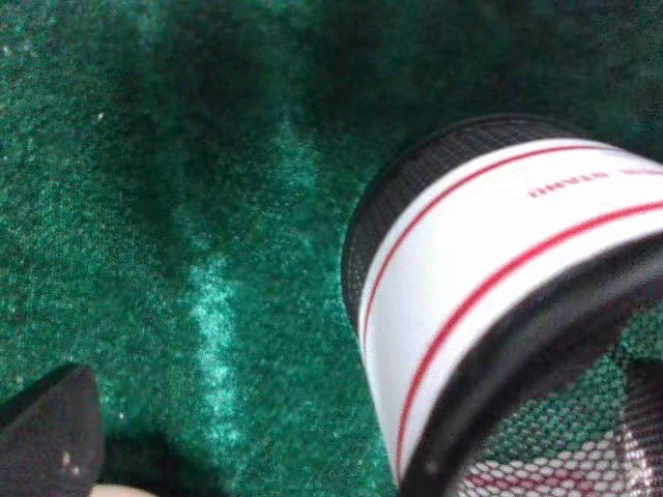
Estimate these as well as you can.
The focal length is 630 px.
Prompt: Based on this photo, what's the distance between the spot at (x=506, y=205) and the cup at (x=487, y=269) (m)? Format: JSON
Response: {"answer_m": 0.017}

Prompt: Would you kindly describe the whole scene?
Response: A rounded object with a white band, red stripes and black edges lies on a dark green, fabric-like surface, with mesh visible at the lower right. A dark shape, probably part of the gripper, pokes in at the lower left corner. A pale streak of light runs down the green surface.

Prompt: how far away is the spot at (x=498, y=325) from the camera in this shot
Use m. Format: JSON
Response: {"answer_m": 0.079}

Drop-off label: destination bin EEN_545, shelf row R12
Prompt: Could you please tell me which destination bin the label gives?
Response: Bin EEN_545

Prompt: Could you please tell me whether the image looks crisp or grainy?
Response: The image looks grainy and somewhat soft.

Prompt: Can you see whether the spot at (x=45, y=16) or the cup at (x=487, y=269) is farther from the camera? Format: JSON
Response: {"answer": "spot at (x=45, y=16)"}

